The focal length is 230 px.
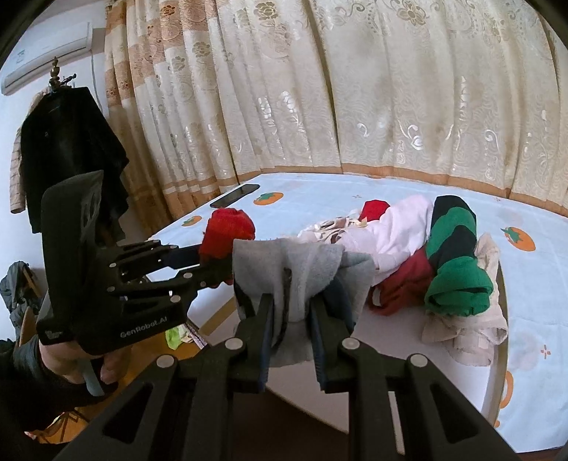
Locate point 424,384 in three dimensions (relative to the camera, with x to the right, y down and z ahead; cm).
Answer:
(4.5, 4.9, 4.9)

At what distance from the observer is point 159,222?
1.514 metres

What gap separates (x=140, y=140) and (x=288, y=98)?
1.146 m

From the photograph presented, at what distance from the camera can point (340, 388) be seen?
0.209ft

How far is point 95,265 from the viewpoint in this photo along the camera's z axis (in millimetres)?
141

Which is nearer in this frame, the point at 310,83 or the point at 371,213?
the point at 371,213

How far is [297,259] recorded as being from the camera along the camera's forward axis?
113 millimetres

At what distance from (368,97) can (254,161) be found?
503 millimetres

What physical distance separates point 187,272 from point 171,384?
0.112m

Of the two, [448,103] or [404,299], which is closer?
[404,299]

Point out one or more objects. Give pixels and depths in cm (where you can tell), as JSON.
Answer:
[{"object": "coat rack", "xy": [54, 77]}, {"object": "grey underwear", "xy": [297, 272], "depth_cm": 11.0}, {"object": "red underwear", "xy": [227, 233], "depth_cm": 18.0}]

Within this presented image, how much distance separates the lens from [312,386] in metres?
0.174

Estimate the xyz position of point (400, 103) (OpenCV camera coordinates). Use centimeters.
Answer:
(28.2, -31.7, 43.9)

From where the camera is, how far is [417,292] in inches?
7.99

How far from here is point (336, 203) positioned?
0.509 m

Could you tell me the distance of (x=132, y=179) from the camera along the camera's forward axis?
1.328m

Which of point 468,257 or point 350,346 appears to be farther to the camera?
point 468,257

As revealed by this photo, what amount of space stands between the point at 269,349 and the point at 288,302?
0.092ft
